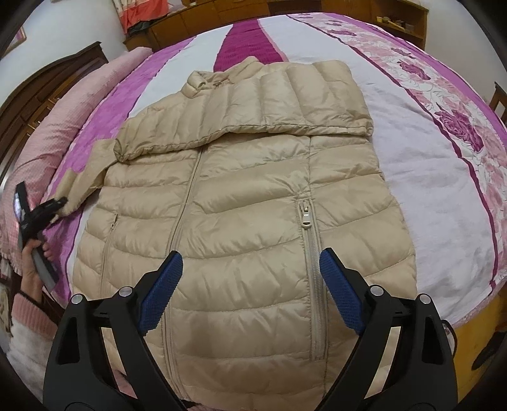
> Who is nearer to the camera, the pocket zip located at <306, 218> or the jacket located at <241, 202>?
pocket zip
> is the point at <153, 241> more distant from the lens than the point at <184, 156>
no
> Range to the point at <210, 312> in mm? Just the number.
140
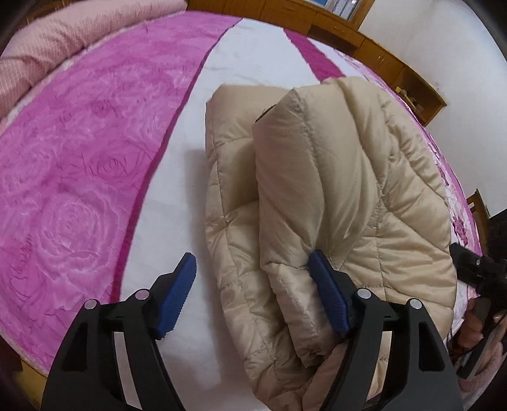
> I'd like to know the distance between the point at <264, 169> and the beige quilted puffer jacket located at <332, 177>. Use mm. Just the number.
40
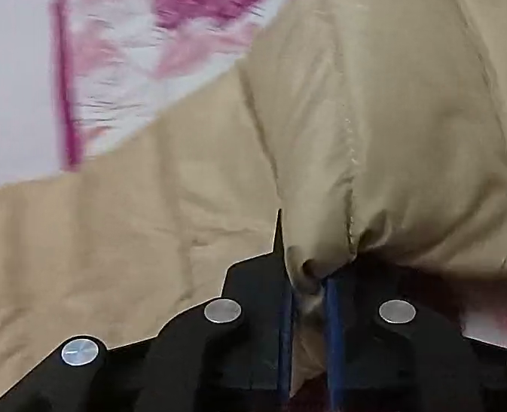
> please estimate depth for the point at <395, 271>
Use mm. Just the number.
95
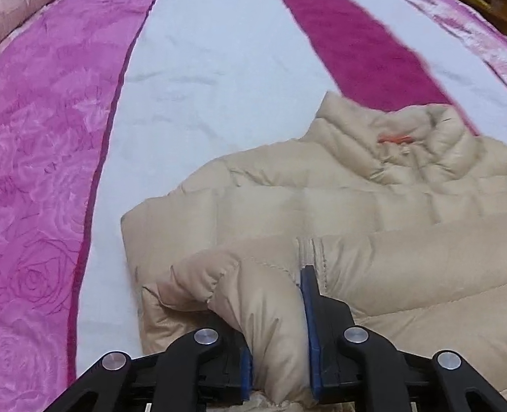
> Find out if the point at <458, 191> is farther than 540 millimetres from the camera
no
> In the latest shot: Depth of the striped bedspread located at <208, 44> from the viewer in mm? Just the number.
422
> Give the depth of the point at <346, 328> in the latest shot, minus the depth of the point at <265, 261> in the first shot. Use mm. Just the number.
-69
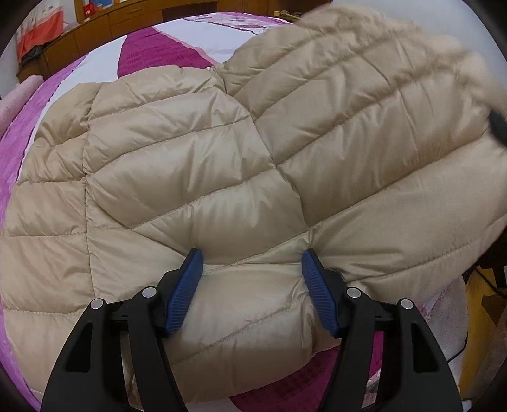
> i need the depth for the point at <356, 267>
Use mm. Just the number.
86
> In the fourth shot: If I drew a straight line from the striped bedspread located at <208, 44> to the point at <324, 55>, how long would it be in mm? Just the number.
178
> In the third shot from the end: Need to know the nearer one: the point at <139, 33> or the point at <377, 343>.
point at <377, 343>
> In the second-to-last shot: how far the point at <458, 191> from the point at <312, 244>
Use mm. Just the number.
176
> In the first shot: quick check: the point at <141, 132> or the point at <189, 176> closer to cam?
point at <189, 176>
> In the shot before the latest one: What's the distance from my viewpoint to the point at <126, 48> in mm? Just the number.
424
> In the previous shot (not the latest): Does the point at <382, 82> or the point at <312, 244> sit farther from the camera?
point at <382, 82>
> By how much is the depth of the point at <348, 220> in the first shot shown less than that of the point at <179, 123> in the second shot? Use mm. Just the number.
73
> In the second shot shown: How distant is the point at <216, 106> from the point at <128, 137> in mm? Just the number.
127
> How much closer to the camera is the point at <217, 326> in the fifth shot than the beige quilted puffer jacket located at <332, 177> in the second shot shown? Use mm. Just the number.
26
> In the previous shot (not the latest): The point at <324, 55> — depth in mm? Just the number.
410
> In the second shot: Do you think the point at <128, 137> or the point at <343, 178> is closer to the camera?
point at <343, 178>
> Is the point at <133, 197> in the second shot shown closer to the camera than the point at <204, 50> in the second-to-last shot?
yes
